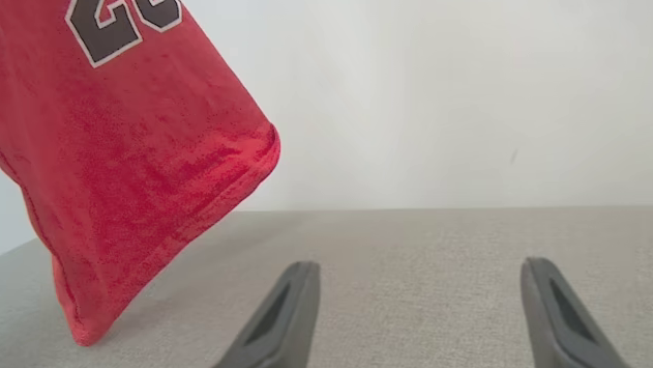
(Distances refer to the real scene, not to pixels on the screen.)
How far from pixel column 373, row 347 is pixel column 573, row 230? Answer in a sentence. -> Pixel column 373, row 347 lies at a distance from pixel column 573, row 230 of about 20.0 cm.
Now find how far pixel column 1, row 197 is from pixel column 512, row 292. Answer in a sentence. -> The distance separating pixel column 512, row 292 and pixel column 1, row 197 is roughly 104.4 cm.
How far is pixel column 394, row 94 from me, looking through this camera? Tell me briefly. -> Pixel column 394, row 94 sits 64.7 cm from the camera.
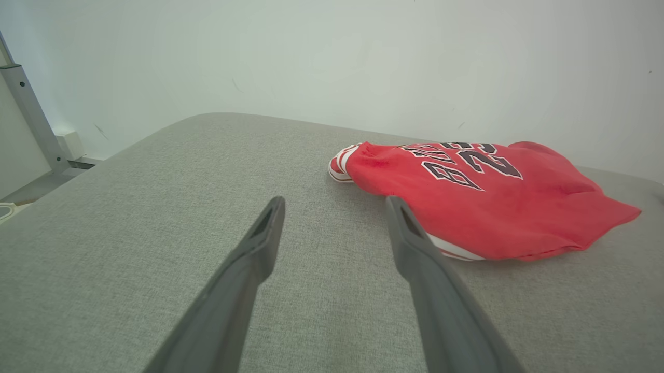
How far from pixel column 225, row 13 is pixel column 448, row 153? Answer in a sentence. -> Pixel column 225, row 13 lies at a distance from pixel column 448, row 153 of about 59.4 cm.
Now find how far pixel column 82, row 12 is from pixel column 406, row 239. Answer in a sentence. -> The distance separating pixel column 406, row 239 and pixel column 82, row 12 is roughly 94.9 cm.
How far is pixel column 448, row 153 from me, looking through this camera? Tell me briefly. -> Pixel column 448, row 153 sits 29.3 cm from the camera.
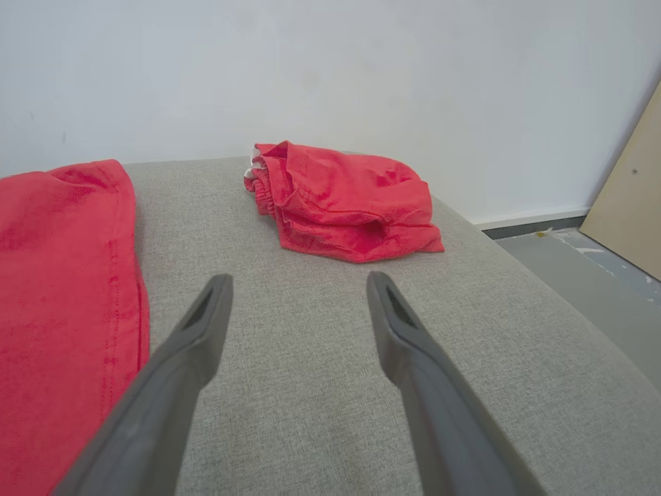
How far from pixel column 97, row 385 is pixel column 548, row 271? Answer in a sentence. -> Pixel column 97, row 385 lies at a distance from pixel column 548, row 271 of about 94.0 cm.
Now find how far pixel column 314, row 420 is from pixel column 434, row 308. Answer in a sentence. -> The distance separating pixel column 434, row 308 and pixel column 314, row 420 is roughly 12.0 cm.
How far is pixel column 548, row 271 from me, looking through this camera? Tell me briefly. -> Pixel column 548, row 271 sits 84.2 cm from the camera.
